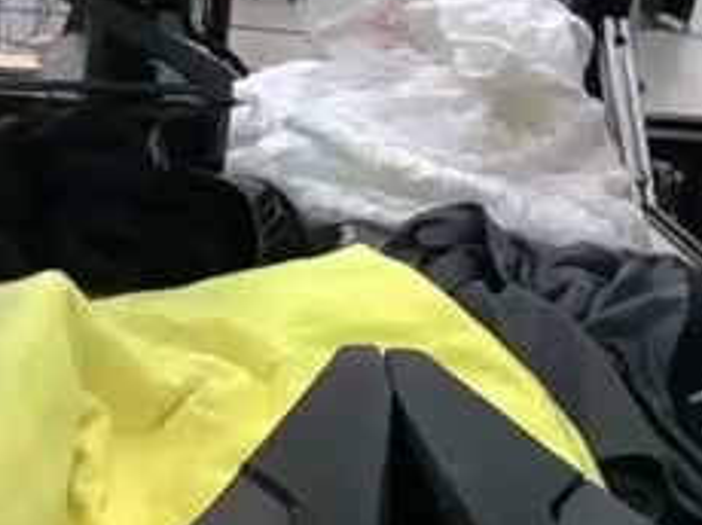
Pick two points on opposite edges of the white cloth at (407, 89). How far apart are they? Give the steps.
Actual size ≈ 22.8 cm
Edges: (254, 75), (601, 108)
Size in pixels = √((601 − 254)² + (108 − 75)²) = 349 px
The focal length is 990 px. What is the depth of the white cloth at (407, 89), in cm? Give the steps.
Depth = focal length × actual size ÷ size in pixels = 990 × 22.8 ÷ 349 = 64.7 cm
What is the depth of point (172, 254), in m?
0.525
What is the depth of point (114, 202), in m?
0.530
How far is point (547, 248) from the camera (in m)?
0.511
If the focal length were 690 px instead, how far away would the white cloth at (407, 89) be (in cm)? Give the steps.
Depth = focal length × actual size ÷ size in pixels = 690 × 22.8 ÷ 349 = 45.1 cm
